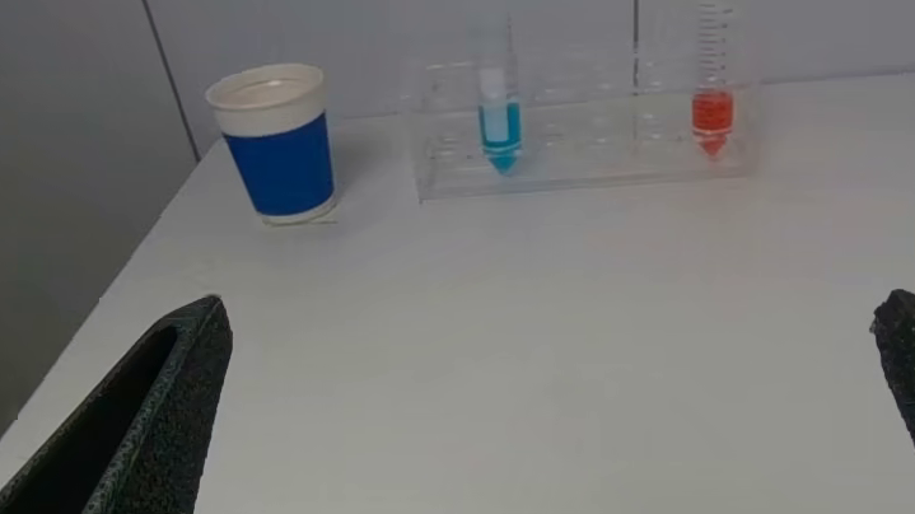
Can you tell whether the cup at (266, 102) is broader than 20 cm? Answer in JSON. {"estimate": false}
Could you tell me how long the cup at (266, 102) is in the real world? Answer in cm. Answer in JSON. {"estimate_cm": 11.2}
